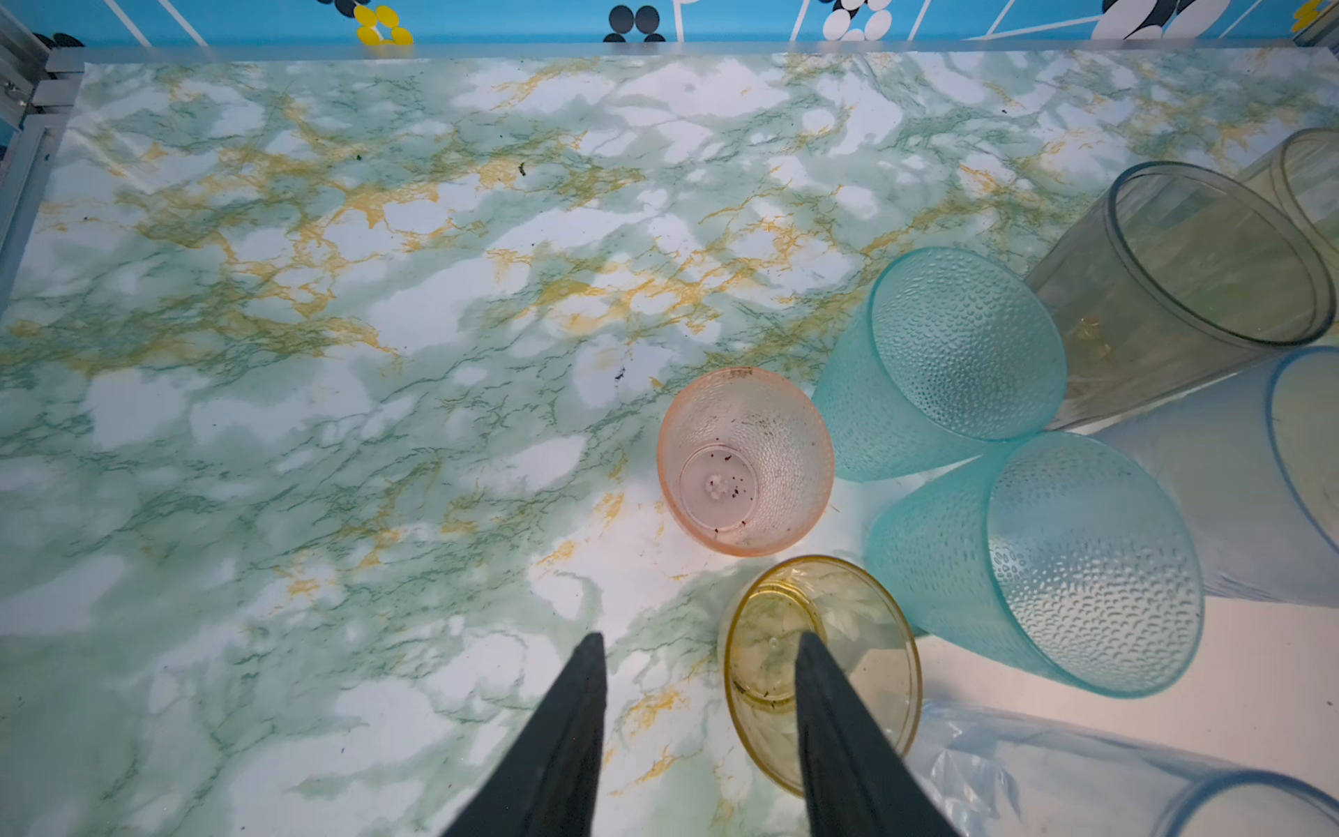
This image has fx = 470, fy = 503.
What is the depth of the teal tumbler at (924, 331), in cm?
17.3
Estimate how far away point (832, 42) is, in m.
0.42
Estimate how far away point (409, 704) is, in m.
0.21
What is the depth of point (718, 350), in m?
0.29
